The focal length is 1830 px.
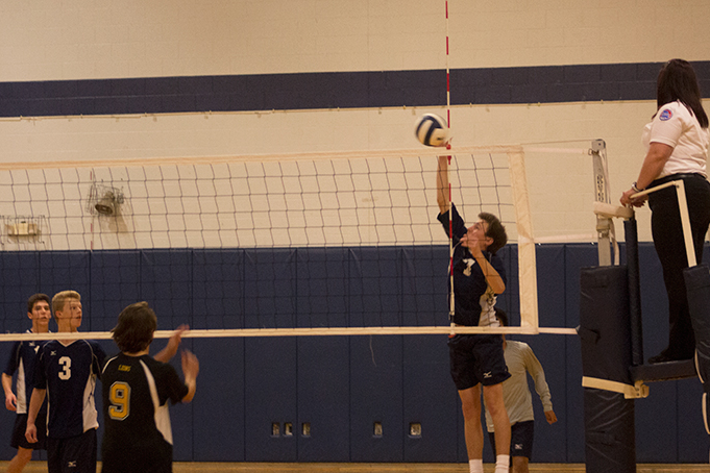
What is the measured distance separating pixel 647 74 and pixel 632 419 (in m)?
11.4

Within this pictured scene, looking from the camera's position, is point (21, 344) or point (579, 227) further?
point (579, 227)

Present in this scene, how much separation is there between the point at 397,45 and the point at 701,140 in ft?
39.2

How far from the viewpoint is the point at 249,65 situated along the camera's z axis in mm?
21540

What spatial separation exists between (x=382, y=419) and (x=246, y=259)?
2.39 m

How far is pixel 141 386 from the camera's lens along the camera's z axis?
8.78m

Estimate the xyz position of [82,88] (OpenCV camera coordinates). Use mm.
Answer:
(-3259, -1779, 21910)

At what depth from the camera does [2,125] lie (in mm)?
22076

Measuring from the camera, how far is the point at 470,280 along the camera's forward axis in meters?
12.3

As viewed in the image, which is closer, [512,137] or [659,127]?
[659,127]

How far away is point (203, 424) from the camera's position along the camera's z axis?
2067cm

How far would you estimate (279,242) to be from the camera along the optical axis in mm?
21119

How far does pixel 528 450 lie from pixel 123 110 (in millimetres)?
9872

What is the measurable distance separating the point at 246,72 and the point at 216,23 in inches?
27.7

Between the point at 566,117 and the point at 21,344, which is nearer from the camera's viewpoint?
the point at 21,344

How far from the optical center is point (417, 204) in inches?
814

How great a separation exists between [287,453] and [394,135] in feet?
12.6

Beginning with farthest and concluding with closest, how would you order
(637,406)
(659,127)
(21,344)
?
(637,406) > (21,344) > (659,127)

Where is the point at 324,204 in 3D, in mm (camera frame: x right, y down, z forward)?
(-349, -367, 21166)

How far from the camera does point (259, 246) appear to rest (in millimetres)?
21086

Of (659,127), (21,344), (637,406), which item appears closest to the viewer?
(659,127)

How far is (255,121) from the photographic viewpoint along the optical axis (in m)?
21.3

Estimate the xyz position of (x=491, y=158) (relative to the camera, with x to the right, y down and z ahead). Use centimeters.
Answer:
(153, -87, 2057)
